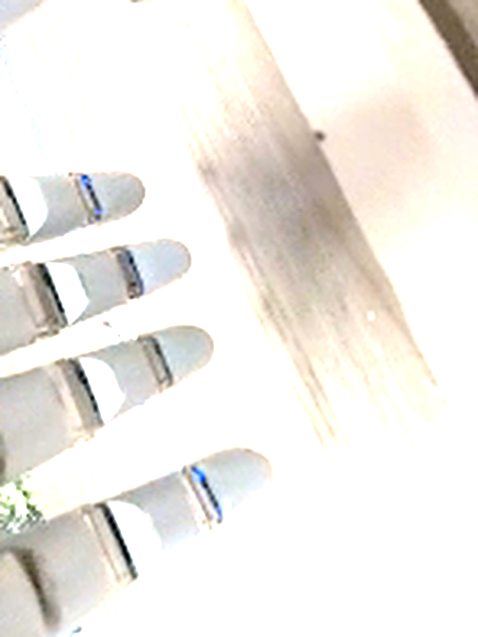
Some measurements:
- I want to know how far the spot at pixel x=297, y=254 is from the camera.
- That's 19.7 cm.
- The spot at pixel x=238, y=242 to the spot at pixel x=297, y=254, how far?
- Best guess: 2.5 cm.
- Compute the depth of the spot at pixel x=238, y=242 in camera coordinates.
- About 21.7 cm.
